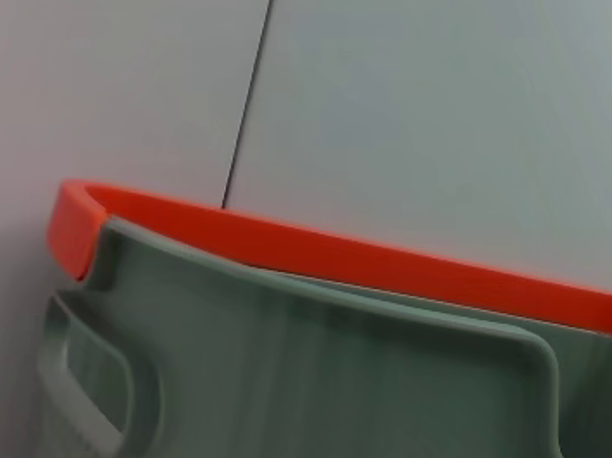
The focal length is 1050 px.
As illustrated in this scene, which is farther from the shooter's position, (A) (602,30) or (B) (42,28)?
(A) (602,30)

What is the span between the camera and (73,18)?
0.479m

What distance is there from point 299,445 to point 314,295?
3.8 cm

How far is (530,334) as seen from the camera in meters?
0.269

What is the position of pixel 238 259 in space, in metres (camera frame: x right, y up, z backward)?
(-0.032, -0.015, -0.509)

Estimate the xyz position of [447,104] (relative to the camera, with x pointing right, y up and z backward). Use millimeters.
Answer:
(76, 67, -559)

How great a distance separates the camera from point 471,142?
568 mm

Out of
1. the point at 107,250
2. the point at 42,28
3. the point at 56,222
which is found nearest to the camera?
the point at 107,250

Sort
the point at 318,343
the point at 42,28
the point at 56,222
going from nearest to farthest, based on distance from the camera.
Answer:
the point at 318,343
the point at 56,222
the point at 42,28

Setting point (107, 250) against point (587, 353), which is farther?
point (587, 353)

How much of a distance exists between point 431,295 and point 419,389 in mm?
293

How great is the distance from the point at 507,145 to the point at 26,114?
255 millimetres

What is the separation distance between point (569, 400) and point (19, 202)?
32.3 cm

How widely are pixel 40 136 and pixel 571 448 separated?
34.2cm

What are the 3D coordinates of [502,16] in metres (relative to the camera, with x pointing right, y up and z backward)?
(0.106, 0.115, -0.563)

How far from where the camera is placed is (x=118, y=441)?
321mm

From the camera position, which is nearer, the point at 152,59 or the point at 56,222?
the point at 56,222

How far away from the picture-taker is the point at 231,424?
10.93 inches

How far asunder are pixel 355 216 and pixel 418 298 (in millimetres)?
55

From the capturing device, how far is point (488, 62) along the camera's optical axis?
56.4 centimetres

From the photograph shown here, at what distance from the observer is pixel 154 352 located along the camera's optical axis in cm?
31.7

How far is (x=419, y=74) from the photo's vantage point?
0.549 m

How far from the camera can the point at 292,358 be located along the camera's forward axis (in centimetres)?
26.4
